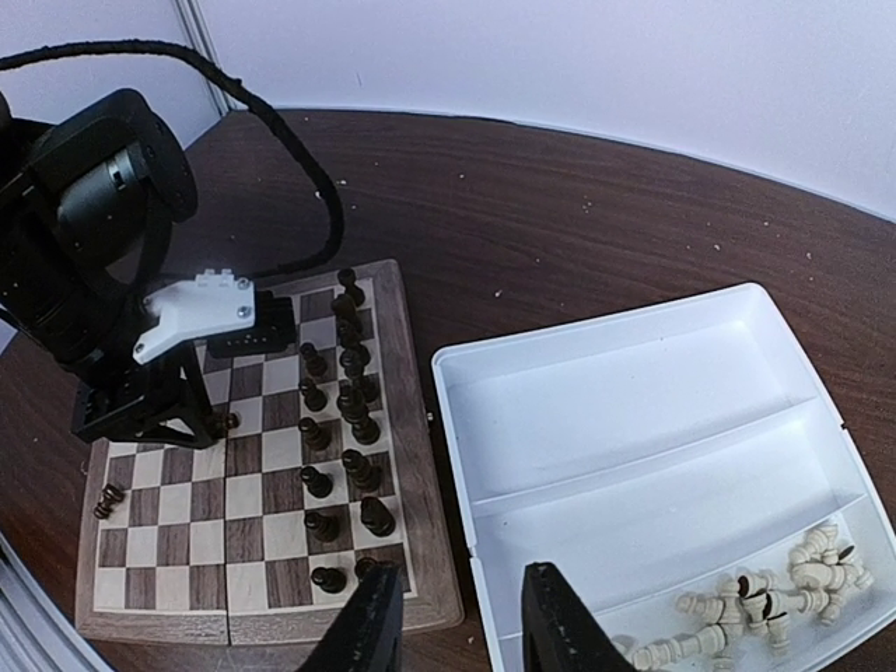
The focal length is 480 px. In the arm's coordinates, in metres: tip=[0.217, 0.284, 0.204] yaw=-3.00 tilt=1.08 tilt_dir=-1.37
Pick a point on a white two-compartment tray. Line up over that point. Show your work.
White two-compartment tray: pixel (651, 451)
Where the gripper would land: (496, 623)
Error right in the picture ≈ 0.109 m
Error up in the picture ≈ 0.107 m
Picture right, in the arm's axes = (cos(yaw), sin(yaw)) = (cos(-3.00), sin(-3.00)) = (-0.990, -0.141)
Picture up, in the arm's axes = (-sin(yaw), cos(yaw)) = (0.141, -0.990)
Move = error right × picture right + error up × picture up = 0.109 × (-0.990, -0.141) + 0.107 × (0.141, -0.990) = (-0.093, -0.121) m
Target = tip + move = (0.217, 0.284) + (-0.093, -0.121) = (0.124, 0.163) m
Distance to move = √((-0.093)² + (-0.121)²) = 0.153 m
Lined up to begin with (within 0.02 m)? 0.153 ≥ 0.02, so no
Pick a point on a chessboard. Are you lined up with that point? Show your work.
Chessboard: pixel (206, 553)
Where the gripper would land: (496, 623)
Error right in the picture ≈ -0.186 m
Error up in the picture ≈ 0.034 m
Picture right, in the arm's axes = (cos(yaw), sin(yaw)) = (cos(-3.00), sin(-3.00)) = (-0.990, -0.141)
Picture up, in the arm's axes = (-sin(yaw), cos(yaw)) = (0.141, -0.990)
Move = error right × picture right + error up × picture up = -0.186 × (-0.990, -0.141) + 0.034 × (0.141, -0.990) = (0.189, -0.007) m
Target = tip + move = (0.217, 0.284) + (0.189, -0.007) = (0.406, 0.277) m
Distance to move = √(0.189² + (-0.007)²) = 0.189 m
Lined up (within 0.02 m)? 0.189 ≥ 0.02, so no
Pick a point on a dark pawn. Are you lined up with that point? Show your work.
Dark pawn: pixel (378, 518)
Where the gripper would land: (496, 623)
Error right in the picture ≈ -0.062 m
Error up in the picture ≈ 0.056 m
Picture right, in the arm's axes = (cos(yaw), sin(yaw)) = (cos(-3.00), sin(-3.00)) = (-0.990, -0.141)
Picture up, in the arm's axes = (-sin(yaw), cos(yaw)) = (0.141, -0.990)
Move = error right × picture right + error up × picture up = -0.062 × (-0.990, -0.141) + 0.056 × (0.141, -0.990) = (0.069, -0.047) m
Target = tip + move = (0.217, 0.284) + (0.069, -0.047) = (0.286, 0.237) m
Distance to move = √(0.069² + (-0.047)²) = 0.083 m
Lined up (within 0.02 m)? 0.083 ≥ 0.02, so no
